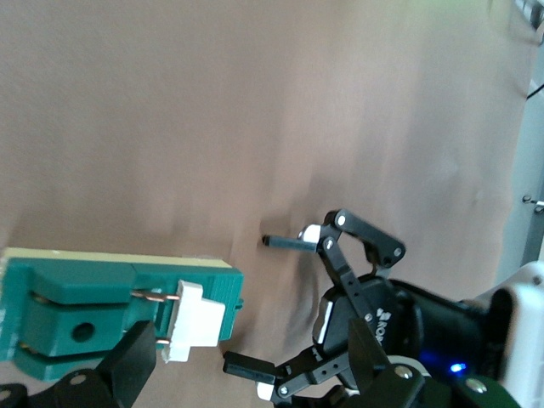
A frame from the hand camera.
how far the point at [315, 291] from the load switch @ [110, 311]
[millimeters]
Answer:
About 195 mm.
Is the load switch @ [110, 311] or the point at [428, 193] the nearer one?
Answer:
The load switch @ [110, 311].
Depth estimate for the point at [66, 48], please. [millimeters]
Answer:
About 157 mm.
